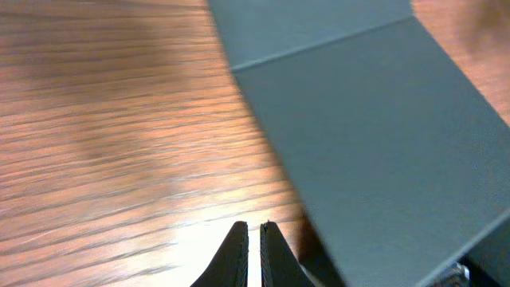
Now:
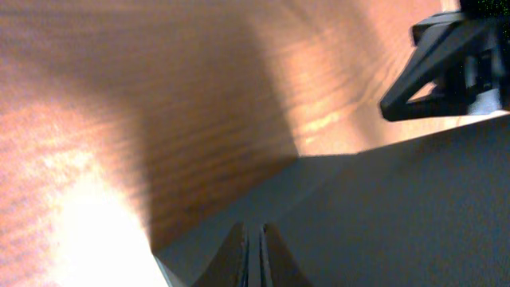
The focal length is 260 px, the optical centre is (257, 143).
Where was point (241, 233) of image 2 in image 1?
on the gripper
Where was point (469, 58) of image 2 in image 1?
out of view
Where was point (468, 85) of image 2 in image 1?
out of view
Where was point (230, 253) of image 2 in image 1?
on the gripper
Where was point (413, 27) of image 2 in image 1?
out of view
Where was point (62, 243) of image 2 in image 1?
[251, 213]
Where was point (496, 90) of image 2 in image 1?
out of view
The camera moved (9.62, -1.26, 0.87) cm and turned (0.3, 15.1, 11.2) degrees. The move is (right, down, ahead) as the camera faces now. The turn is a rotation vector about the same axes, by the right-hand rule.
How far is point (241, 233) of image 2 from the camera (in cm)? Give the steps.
In image 1: it moves with the camera, so can't triangulate
Depth ≈ 8.3 cm
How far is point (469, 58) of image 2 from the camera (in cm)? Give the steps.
In image 1: out of view, so can't triangulate
Depth ≈ 17.7 cm
